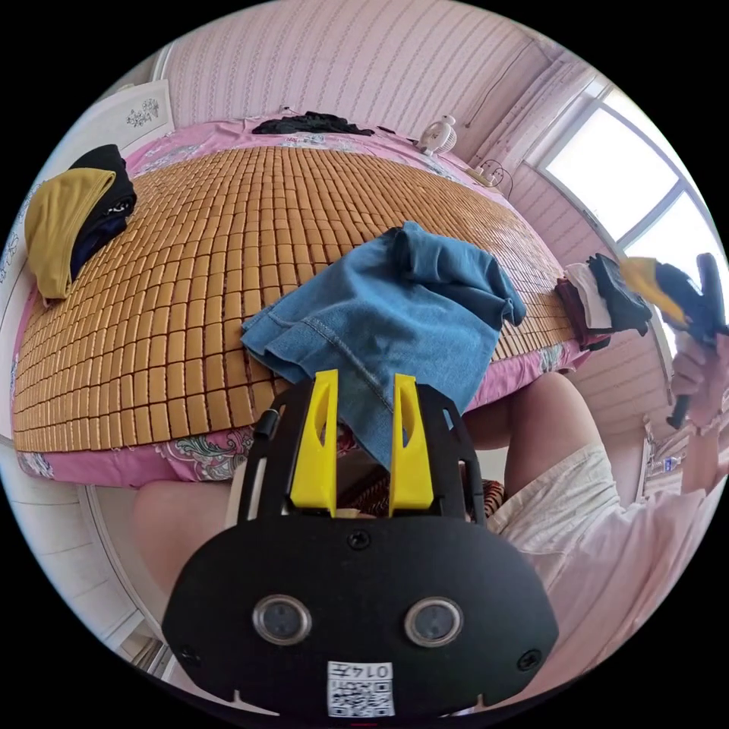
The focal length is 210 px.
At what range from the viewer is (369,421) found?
0.265 m

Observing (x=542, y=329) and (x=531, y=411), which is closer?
(x=531, y=411)

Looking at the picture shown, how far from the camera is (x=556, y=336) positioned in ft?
1.947

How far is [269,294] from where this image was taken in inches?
12.19

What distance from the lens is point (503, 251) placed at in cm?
68.8

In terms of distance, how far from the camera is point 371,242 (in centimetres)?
39.4

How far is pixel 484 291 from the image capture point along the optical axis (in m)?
0.367

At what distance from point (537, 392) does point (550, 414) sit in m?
0.091

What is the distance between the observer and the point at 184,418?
0.216 meters

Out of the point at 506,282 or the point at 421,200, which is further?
the point at 421,200

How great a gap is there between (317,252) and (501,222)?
114.7 cm

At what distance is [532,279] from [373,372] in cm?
89.3

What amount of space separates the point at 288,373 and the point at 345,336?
0.089 metres

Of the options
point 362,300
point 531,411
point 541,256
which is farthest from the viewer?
point 541,256

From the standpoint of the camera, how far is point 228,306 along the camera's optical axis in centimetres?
28.3

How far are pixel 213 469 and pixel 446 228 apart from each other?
33.79 inches

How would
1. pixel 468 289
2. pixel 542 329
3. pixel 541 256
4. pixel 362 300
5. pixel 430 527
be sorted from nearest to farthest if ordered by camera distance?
1. pixel 430 527
2. pixel 362 300
3. pixel 468 289
4. pixel 542 329
5. pixel 541 256

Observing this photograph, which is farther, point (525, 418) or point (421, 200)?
point (421, 200)

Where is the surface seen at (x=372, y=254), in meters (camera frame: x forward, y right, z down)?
(0.374, 0.005, -0.222)

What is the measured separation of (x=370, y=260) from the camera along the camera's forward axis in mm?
362

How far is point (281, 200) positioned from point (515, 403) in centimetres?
83.6

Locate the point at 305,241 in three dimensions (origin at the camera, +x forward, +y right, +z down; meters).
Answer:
(0.374, -0.129, -0.262)

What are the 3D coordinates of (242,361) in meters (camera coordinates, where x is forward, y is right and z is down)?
(0.264, -0.174, -0.014)
